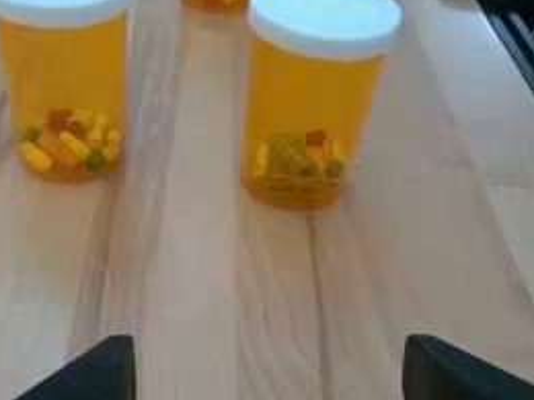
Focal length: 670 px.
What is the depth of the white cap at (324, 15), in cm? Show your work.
True size ≈ 4.2 cm
Opposite edges: (251, 3), (397, 28)
Size in pixels = sqrt((397 - 251)^2 + (28 - 3)^2) = 148 px
Distance = focal length * true size / size in pixels = 670 * 4.2 / 148 = 19.0 cm
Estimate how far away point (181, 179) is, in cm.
23.6
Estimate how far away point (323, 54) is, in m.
0.18
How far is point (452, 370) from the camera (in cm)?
9.0
